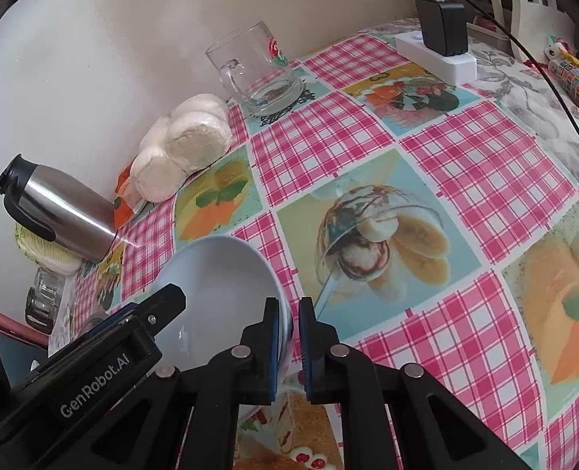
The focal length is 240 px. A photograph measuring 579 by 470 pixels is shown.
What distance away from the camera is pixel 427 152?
16.4 cm

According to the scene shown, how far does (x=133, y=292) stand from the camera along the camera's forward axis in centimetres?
25.8

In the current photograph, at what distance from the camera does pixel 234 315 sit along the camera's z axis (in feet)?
0.467

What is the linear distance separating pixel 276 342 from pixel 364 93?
0.848 feet

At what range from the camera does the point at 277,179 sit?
0.220m

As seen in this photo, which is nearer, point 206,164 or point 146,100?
point 206,164

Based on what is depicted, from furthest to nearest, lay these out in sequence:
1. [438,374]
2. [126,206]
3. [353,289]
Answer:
[126,206]
[353,289]
[438,374]

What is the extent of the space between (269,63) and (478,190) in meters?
0.250

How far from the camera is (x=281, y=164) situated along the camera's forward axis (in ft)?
0.739

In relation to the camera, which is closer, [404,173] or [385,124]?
[404,173]

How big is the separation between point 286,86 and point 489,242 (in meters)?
0.275

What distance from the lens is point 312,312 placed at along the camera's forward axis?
0.338ft

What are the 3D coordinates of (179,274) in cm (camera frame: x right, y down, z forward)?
(-7.8, 2.8, 15.9)

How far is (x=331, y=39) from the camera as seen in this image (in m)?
0.361

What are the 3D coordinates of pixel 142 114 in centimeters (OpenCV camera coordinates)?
(-29.6, -24.8, 38.0)

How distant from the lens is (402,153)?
0.570 feet

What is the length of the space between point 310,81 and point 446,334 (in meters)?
0.334

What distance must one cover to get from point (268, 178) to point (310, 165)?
0.042 meters

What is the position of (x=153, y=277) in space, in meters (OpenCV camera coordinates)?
(-0.162, 0.050, 0.252)

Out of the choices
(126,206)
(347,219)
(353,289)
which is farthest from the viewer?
(126,206)

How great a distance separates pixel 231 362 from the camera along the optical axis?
6.9 centimetres

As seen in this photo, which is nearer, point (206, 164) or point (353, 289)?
point (353, 289)

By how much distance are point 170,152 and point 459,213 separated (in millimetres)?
296
